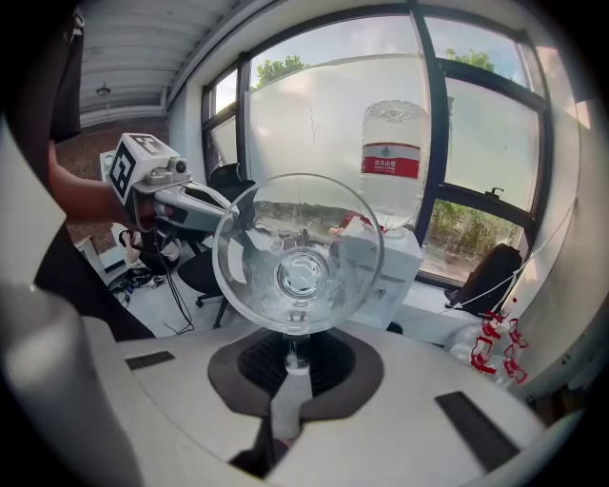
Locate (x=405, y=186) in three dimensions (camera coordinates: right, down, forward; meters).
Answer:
(0.323, -0.174, 0.388)

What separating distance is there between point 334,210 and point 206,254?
1.322 m

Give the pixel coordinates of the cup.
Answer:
[299,252]

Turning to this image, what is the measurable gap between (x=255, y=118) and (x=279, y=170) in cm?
67.9

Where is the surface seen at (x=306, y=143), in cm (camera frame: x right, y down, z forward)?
(1.8, -84.0, 109.0)

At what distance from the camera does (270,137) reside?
1.227m

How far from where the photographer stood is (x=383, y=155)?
382 millimetres

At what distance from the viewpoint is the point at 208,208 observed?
0.482 ft

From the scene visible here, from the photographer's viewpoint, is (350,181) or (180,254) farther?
(180,254)

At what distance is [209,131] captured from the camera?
162.3 centimetres

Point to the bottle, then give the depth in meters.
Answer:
[392, 162], 0.371 meters

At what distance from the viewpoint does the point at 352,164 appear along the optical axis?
3.238 feet

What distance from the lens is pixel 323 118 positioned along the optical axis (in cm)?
94.1

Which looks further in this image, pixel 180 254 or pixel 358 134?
pixel 180 254

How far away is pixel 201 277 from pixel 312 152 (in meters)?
1.297

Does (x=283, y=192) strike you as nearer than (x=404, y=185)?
Yes

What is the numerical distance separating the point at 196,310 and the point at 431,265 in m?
2.137

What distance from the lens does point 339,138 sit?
95.5cm

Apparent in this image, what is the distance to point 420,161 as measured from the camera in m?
0.344
